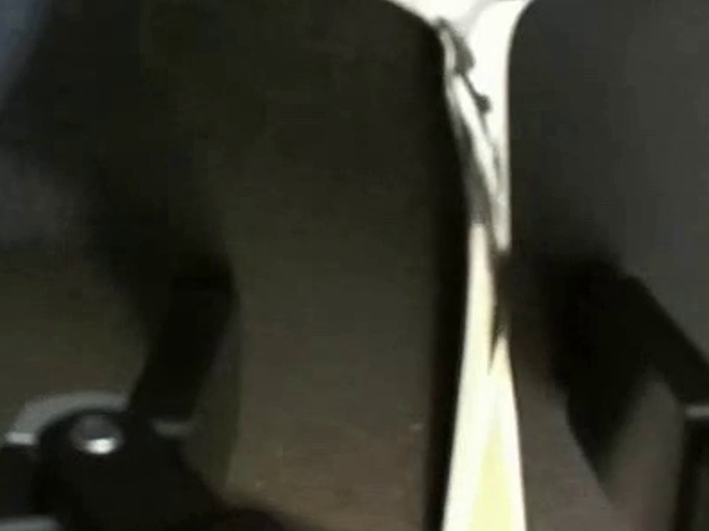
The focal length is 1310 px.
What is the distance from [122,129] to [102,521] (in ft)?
0.179

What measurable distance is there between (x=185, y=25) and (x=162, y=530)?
0.065m

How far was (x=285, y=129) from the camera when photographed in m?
0.156

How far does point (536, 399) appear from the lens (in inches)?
7.06

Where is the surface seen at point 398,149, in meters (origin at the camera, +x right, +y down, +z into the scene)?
(0.005, -0.014, 0.161)

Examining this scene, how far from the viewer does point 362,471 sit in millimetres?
178

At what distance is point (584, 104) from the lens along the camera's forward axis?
0.164 metres

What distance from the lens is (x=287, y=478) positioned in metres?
0.176

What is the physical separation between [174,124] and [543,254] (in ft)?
0.165

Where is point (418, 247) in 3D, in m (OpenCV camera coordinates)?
(0.008, -0.002, 0.166)

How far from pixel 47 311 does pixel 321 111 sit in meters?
0.041

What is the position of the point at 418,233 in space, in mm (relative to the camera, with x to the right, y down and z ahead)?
(8, -4, 166)

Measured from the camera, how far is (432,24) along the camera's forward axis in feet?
0.497

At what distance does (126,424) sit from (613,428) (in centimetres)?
6.1

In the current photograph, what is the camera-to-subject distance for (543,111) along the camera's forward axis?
6.40 inches

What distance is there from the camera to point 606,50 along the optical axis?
0.161m

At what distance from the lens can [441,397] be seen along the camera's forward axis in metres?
0.176
